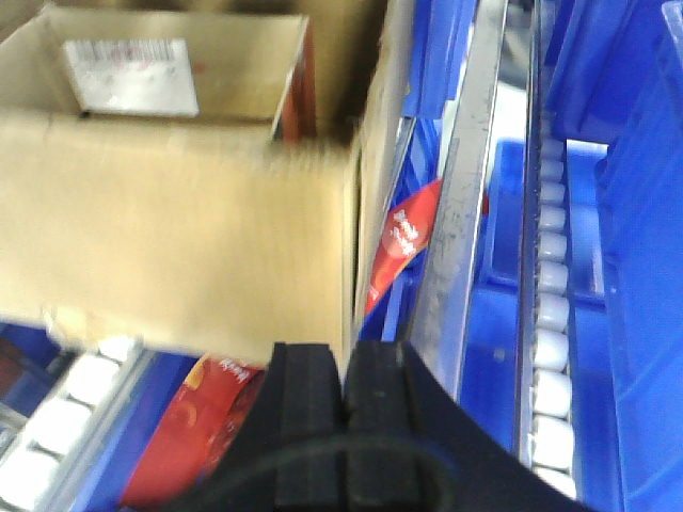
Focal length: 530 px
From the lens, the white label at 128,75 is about 405 millimeters away.
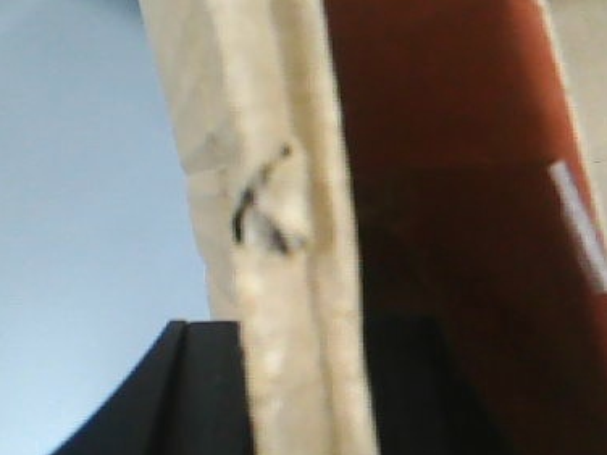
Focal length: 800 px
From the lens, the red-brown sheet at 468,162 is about 126 millimeters away.
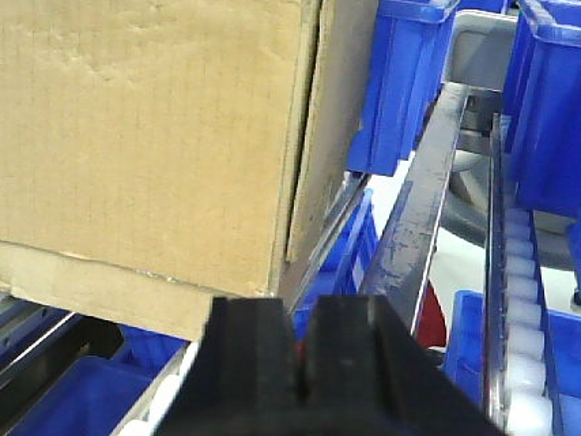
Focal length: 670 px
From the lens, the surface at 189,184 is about 328 millimeters away.
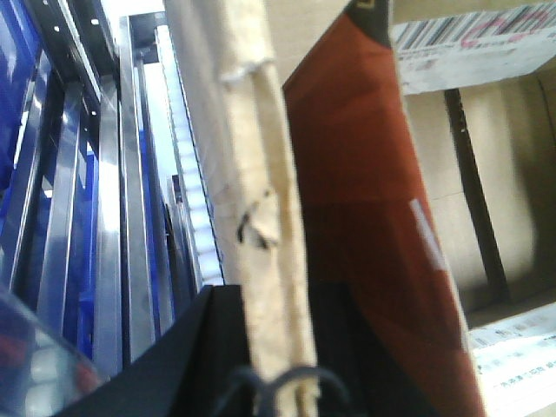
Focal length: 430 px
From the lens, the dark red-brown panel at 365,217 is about 127 millimeters away.
